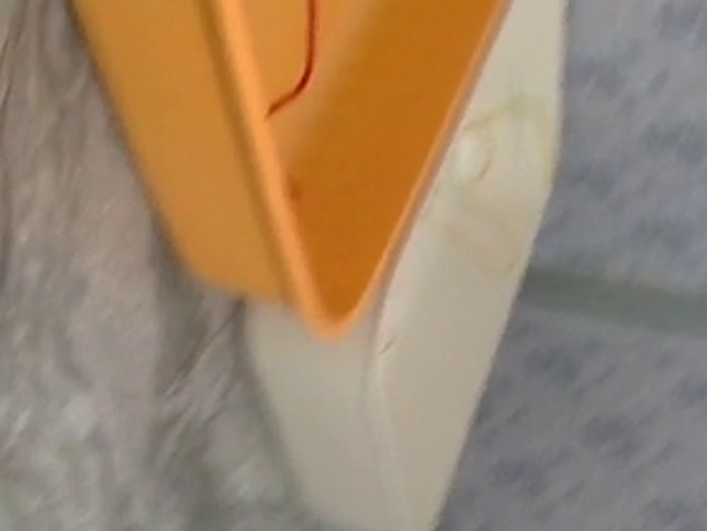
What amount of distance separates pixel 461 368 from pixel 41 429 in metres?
0.399

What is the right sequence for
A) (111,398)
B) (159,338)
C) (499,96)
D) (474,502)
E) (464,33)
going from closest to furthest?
(111,398) → (159,338) → (464,33) → (499,96) → (474,502)

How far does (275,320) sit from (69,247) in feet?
0.444

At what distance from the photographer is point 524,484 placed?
0.866 m

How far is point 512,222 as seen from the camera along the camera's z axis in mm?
771

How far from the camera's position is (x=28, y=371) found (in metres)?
0.326

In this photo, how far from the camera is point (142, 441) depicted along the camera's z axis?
409 mm

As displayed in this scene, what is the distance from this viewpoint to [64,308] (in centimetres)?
34.0

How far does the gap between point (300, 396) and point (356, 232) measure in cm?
9.4

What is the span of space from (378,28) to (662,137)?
338mm

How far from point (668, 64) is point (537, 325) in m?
0.308

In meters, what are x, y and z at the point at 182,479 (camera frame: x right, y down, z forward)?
(-0.081, 0.101, 0.453)

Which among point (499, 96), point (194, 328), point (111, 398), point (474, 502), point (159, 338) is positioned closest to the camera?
point (111, 398)

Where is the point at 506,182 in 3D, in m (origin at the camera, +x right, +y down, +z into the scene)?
(0.115, -0.062, 0.779)

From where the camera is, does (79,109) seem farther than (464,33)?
No

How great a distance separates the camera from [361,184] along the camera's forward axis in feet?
1.500

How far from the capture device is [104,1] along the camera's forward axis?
0.293 metres

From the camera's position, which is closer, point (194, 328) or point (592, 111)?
point (194, 328)

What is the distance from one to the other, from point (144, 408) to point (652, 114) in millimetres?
500

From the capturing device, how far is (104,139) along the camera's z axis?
0.347 m

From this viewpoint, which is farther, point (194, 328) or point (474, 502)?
point (474, 502)

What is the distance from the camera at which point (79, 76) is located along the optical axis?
0.327 m

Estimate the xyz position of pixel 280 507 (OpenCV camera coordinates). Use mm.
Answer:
(-44, 146, 584)
